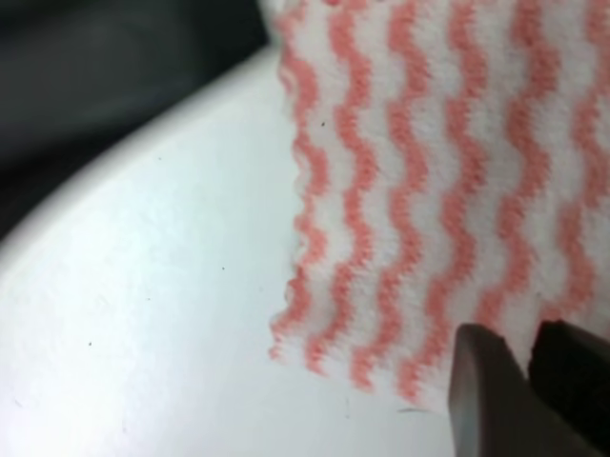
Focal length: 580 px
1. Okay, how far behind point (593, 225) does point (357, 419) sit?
5.4 cm
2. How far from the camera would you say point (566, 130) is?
13.0 cm
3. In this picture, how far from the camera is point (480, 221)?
14.3 cm
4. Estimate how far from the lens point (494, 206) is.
14.1 cm
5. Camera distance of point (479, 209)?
14.3 cm
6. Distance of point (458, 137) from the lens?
14.2 cm
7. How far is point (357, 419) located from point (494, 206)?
8.3 cm
